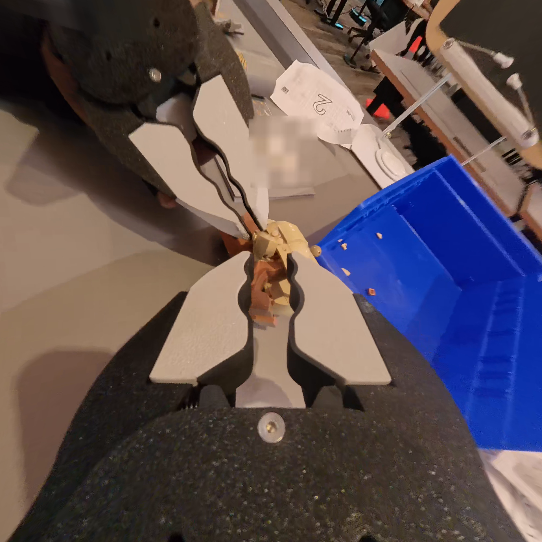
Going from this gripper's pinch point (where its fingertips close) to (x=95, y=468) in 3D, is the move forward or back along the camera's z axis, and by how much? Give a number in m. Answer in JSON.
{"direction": "back", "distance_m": 0.101}

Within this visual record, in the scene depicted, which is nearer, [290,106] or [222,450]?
[222,450]

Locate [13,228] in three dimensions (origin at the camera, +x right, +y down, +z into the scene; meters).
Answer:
(-0.179, -0.029, 0.158)

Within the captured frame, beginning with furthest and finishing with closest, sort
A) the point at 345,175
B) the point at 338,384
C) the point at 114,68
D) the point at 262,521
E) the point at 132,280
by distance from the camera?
the point at 345,175 → the point at 132,280 → the point at 114,68 → the point at 338,384 → the point at 262,521

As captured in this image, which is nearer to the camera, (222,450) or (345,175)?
(222,450)

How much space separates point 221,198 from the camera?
15.1cm

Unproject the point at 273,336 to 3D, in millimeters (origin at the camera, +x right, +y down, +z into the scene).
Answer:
(2, 60, 210)

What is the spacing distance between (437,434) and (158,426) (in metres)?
0.06

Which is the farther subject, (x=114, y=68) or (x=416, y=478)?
(x=114, y=68)

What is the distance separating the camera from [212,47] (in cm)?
12.7

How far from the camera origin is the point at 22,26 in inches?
5.95

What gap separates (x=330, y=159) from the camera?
377 mm

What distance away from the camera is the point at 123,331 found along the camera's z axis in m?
0.16

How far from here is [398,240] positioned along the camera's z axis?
0.36m

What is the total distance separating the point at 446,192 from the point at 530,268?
15.3 centimetres

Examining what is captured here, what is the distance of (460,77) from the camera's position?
1.211 feet

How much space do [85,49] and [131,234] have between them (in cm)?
11.4

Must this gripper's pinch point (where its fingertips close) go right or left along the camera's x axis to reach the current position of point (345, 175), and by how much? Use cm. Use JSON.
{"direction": "right", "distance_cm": 12.5}

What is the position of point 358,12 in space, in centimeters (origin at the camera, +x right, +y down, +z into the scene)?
(155.3, -460.4, 405.6)

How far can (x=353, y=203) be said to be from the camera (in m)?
0.35

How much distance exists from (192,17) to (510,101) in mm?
476

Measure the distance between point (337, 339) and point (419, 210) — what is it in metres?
0.40

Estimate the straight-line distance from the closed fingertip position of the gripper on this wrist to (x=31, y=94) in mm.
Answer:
254

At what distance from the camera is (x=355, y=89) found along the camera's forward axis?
9.770 ft

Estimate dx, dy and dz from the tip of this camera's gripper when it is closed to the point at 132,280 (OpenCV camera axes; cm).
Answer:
(-10.8, 1.7, 3.3)

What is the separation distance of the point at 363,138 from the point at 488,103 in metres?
0.18

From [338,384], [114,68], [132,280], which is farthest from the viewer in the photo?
[132,280]
